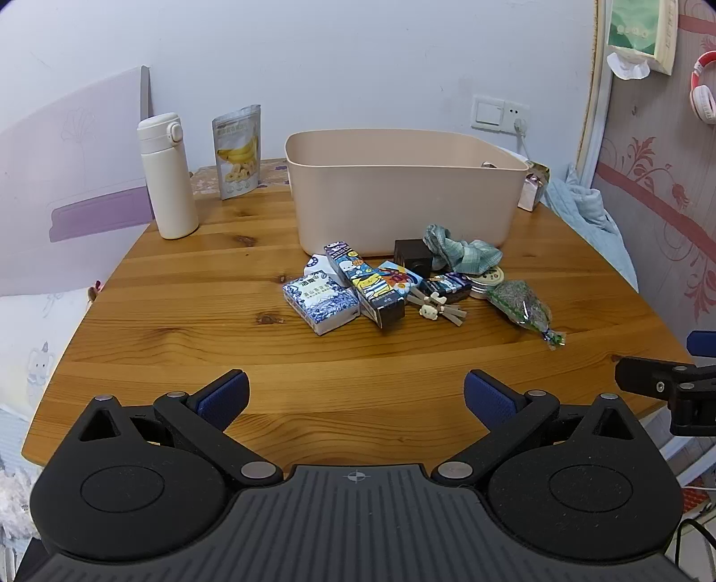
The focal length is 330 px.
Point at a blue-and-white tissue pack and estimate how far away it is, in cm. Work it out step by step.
Location: (326, 305)
Opposite edges: (297, 312), (345, 288)
Apparent size = sqrt((345 - 297)**2 + (312 - 288)**2) = 54 px
True size ~ 5.0 cm
Depth = focal length * true size / apparent size = 330 * 5.0 / 54 = 30.6 cm
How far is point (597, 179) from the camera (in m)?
0.770
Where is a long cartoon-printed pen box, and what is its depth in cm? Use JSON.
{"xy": [381, 304], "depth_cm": 26.3}
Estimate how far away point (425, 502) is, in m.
0.051
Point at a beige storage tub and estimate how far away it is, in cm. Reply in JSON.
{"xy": [366, 189], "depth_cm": 32.3}
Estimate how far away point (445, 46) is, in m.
0.606
